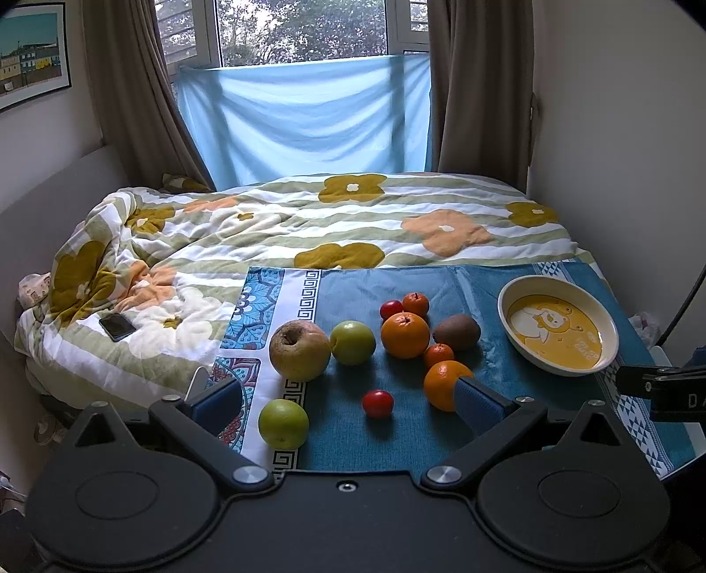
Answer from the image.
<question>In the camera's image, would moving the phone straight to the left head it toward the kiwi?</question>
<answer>no</answer>
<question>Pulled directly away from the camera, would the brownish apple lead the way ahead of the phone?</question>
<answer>no</answer>
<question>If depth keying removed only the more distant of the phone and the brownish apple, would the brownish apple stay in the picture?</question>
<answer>yes</answer>
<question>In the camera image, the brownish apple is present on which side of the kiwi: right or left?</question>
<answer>left</answer>
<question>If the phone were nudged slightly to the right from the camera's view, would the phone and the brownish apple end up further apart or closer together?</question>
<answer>closer together</answer>
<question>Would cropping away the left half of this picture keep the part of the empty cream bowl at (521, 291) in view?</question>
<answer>yes</answer>
